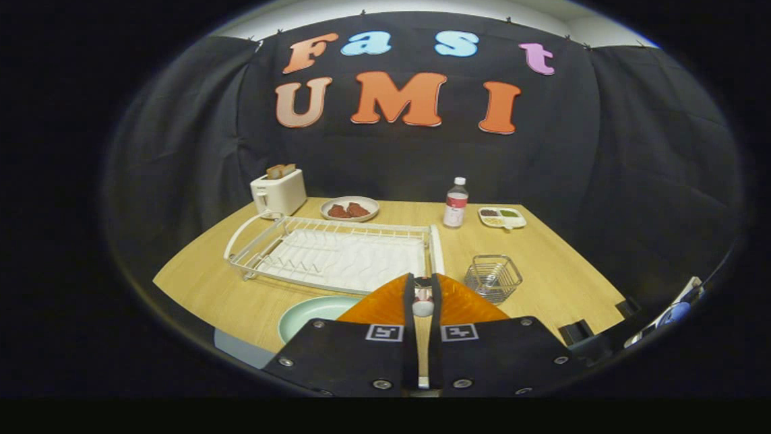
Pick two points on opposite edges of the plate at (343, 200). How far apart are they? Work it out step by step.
Actual size ≈ 20.0 cm
Opposite edges: (321, 208), (379, 208)
Size in pixels = 379 - 321 = 58 px
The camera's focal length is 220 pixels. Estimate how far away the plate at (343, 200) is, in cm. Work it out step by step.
Depth = focal length × actual size / size in pixels = 220 × 20.0 / 58 = 75.9 cm
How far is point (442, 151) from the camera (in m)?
0.818
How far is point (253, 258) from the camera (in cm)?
41.2
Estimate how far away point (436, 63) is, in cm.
66.4
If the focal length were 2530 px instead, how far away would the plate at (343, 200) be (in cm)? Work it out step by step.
Depth = focal length × actual size / size in pixels = 2530 × 20.0 / 58 = 872.4 cm
